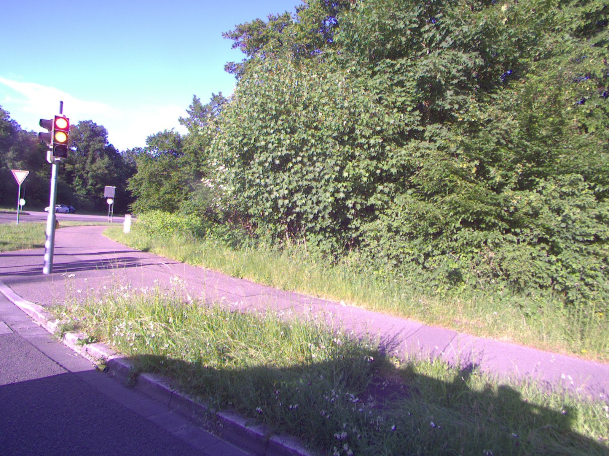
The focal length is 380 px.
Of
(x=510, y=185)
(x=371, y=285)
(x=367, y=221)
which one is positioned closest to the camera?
(x=510, y=185)

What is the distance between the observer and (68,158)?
24.9ft

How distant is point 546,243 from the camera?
24.9ft

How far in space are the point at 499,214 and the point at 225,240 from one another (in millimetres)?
7723

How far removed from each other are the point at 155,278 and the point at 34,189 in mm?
79899

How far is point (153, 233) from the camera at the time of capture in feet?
54.7

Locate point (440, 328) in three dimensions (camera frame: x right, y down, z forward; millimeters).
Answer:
(2307, 1656, 6485)

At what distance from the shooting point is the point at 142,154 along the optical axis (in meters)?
27.7

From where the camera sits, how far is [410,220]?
9.13 meters

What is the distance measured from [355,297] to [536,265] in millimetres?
3412

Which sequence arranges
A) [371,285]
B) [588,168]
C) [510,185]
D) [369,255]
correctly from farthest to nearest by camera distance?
[369,255]
[371,285]
[510,185]
[588,168]

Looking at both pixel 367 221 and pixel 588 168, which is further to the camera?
pixel 367 221

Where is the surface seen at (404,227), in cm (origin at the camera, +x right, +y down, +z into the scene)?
(236, 0, 904)

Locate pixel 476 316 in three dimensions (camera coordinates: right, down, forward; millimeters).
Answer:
(3204, 1592, 7148)

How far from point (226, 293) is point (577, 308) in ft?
21.0

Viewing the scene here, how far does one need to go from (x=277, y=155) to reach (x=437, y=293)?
194 inches

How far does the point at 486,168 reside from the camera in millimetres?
8539

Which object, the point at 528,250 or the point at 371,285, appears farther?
the point at 371,285

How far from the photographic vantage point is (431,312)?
7487mm

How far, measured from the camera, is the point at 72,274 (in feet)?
25.6

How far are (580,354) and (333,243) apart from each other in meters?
6.55

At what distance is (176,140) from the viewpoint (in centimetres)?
2872

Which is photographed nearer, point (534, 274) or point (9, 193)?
point (534, 274)
